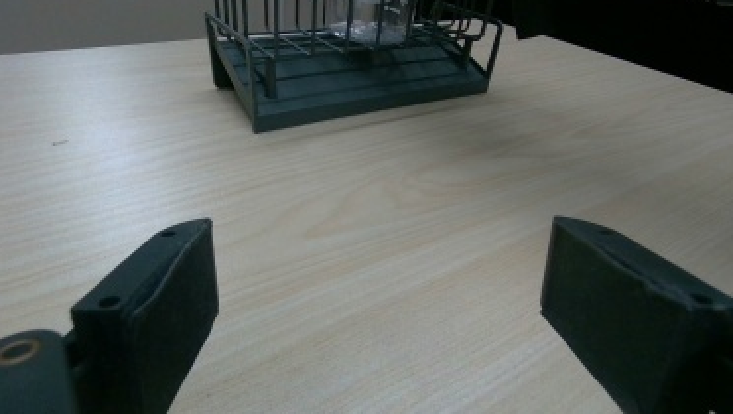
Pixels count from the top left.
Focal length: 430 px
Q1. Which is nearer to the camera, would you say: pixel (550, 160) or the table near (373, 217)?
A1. the table near (373, 217)

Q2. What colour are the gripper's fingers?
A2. Black or very dark grey.

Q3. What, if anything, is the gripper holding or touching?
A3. Nothing; the gripper is empty.

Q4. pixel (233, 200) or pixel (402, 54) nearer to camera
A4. pixel (233, 200)

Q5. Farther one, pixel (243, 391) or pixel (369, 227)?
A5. pixel (369, 227)

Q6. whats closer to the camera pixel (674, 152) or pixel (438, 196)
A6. pixel (438, 196)

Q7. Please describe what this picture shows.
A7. The picture shows a pale wood-grain surface with a dark wire rack containing a clear object near the top, and two dark gripper fingers in the foreground.

